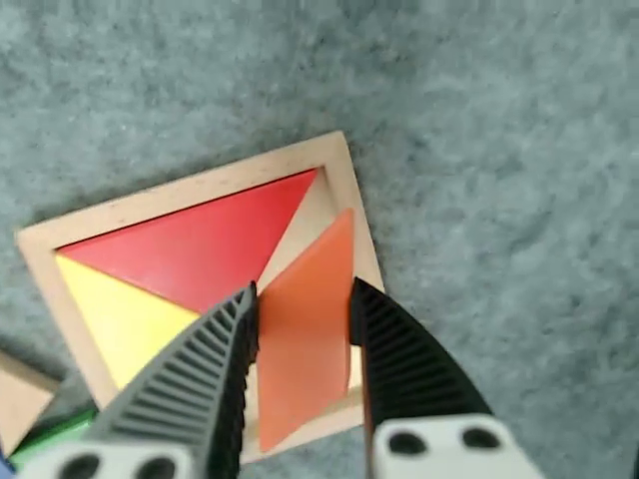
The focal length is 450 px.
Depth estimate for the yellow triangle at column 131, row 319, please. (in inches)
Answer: Somewhere near 6.3 inches.
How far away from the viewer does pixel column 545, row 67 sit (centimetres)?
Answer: About 13.9 centimetres from the camera.
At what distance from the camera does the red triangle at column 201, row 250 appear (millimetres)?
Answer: Maybe 153 millimetres.
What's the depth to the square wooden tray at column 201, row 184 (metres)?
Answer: 0.145 metres from the camera.
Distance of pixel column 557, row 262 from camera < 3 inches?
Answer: no
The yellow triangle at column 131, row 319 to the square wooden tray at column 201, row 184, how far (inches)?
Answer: approx 2.2 inches
